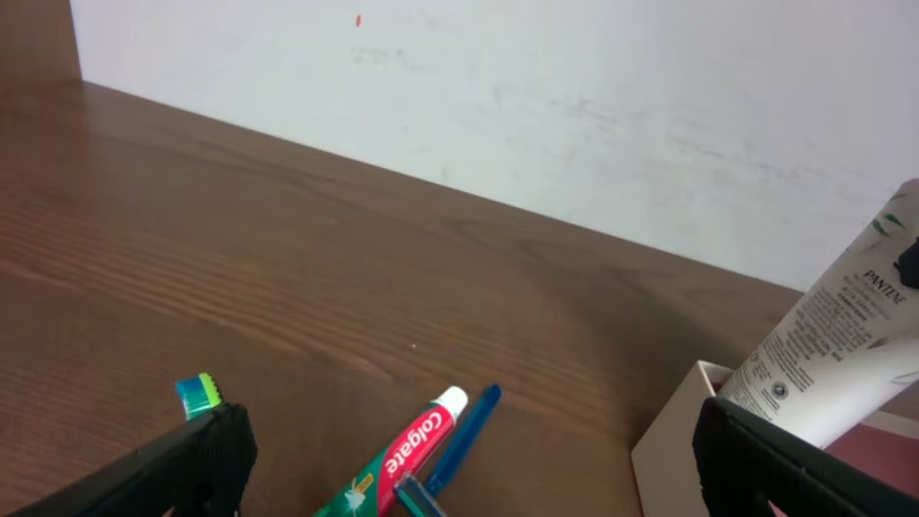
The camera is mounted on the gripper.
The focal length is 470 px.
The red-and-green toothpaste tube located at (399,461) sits 7 in from the gripper's fingertips.
